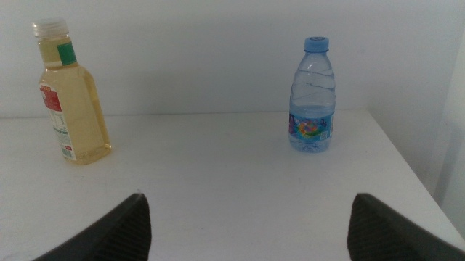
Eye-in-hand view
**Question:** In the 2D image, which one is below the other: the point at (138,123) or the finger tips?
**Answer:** the finger tips

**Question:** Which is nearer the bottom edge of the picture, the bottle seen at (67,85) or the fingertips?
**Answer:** the fingertips

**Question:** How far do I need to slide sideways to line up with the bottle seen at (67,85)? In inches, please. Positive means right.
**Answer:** -9.0

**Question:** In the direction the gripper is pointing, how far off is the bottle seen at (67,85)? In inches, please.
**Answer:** 13.2

